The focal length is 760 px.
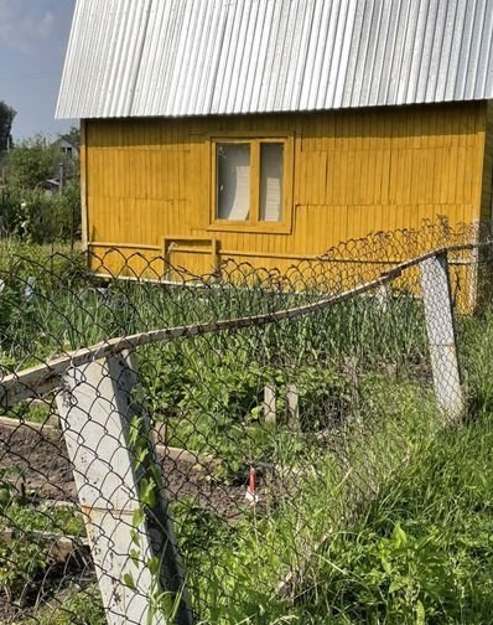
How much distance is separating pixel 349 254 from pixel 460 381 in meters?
5.44

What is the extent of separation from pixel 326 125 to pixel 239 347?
6.60 meters

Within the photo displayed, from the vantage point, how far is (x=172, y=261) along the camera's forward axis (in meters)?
12.5

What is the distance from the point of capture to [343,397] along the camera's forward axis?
4513mm

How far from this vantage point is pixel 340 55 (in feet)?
36.7

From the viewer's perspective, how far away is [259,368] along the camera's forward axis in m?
5.33

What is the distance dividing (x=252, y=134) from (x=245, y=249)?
1771mm

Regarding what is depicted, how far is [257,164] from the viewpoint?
11829mm

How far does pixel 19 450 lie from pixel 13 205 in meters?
19.3

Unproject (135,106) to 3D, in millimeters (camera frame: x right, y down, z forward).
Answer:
(-1809, -3353, 12385)

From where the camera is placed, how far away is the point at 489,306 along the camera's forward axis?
644 cm

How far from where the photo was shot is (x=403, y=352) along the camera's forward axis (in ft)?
17.6

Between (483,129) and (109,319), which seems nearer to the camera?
(109,319)

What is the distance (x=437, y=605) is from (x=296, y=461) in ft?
3.50

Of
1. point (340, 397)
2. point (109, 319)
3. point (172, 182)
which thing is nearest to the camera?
point (340, 397)

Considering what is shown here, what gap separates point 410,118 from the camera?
35.4 ft

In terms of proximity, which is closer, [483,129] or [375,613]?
[375,613]

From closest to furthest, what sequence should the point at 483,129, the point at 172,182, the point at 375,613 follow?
the point at 375,613
the point at 483,129
the point at 172,182

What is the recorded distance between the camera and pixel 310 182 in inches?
452

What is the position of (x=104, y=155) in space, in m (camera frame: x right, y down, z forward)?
(-2.43, -2.68, 12.97)

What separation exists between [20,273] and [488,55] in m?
6.71

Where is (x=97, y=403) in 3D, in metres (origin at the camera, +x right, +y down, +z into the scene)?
(-0.36, 0.22, 1.83)

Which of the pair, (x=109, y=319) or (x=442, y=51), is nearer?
(x=109, y=319)
